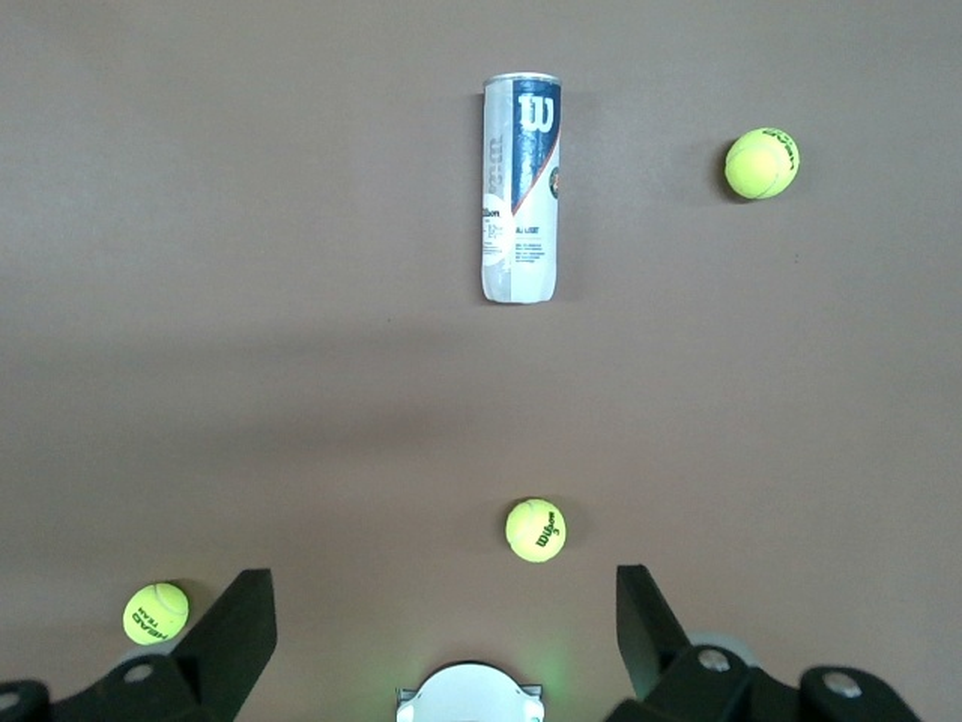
(1) Which side edge of the image, left or right, would the ball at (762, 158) reach if pushed sideways along the longest route out?
Solution: left
(2) Pulling the ball toward the side edge of the photo it's closest to: left or right?
Solution: right
